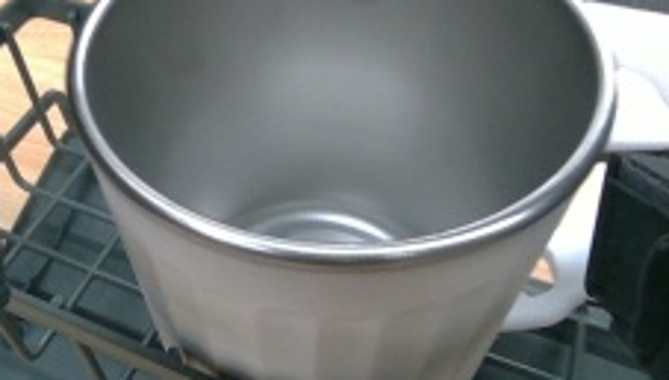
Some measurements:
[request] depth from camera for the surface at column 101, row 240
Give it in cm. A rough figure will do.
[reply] That's 22 cm.
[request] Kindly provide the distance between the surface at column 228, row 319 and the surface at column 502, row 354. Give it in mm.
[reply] Just about 127 mm.
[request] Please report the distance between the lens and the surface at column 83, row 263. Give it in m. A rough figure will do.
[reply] Around 0.21 m.
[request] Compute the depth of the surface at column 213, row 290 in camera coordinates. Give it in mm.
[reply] The camera is 91 mm from the surface at column 213, row 290.
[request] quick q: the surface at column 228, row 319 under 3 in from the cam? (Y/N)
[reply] N
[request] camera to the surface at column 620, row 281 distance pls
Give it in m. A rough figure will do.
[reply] Looks like 0.09 m.
